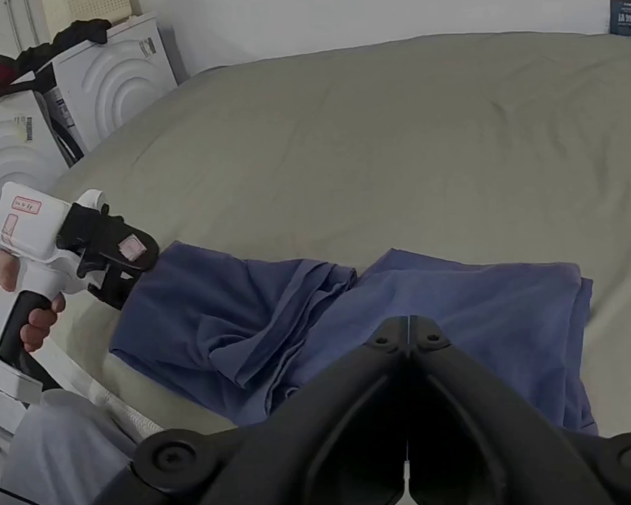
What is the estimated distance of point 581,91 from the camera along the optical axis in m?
0.405

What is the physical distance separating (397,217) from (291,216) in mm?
130

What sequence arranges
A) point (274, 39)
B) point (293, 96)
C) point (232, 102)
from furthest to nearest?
point (274, 39) > point (232, 102) > point (293, 96)

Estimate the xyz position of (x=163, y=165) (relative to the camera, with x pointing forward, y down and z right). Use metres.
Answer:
(0.659, -0.160, -0.322)

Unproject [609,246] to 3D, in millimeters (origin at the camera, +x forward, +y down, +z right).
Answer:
(232, 9, 266)

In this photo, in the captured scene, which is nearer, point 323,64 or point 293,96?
point 293,96

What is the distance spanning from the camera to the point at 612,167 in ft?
0.929

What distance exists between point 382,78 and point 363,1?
0.563 m

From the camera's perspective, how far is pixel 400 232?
340mm

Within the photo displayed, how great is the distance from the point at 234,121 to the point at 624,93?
79.1 centimetres

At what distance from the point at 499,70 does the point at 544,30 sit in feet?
1.818

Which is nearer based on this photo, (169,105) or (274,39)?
(169,105)

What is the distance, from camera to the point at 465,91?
0.516 meters

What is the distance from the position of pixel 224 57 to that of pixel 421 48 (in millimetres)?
960

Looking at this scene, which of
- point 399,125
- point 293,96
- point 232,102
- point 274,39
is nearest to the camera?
point 399,125

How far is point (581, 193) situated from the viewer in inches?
11.11

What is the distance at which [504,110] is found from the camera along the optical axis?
432mm

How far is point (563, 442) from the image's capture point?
0.156 feet

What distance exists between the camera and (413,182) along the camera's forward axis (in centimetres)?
38.6

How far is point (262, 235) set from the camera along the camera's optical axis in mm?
406

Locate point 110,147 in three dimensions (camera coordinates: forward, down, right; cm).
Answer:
(90.8, -26.9, -64.1)

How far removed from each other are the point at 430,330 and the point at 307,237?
0.942 feet

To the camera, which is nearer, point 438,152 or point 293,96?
point 438,152
